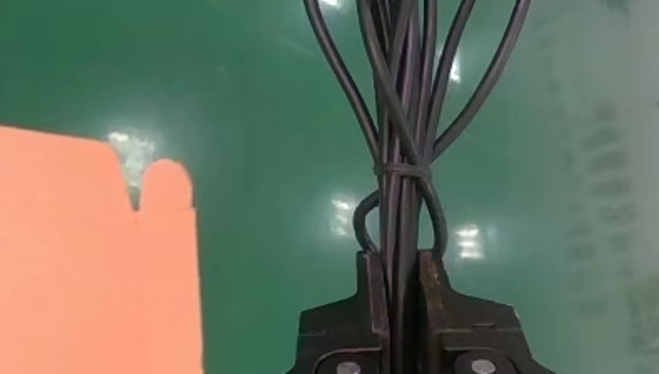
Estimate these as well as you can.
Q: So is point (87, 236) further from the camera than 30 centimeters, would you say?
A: Yes
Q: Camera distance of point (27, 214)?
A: Approx. 48.7 centimeters
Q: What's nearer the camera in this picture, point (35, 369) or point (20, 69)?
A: Point (35, 369)
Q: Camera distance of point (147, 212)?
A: Approx. 56.6 centimeters
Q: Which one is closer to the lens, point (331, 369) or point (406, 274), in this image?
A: Point (331, 369)
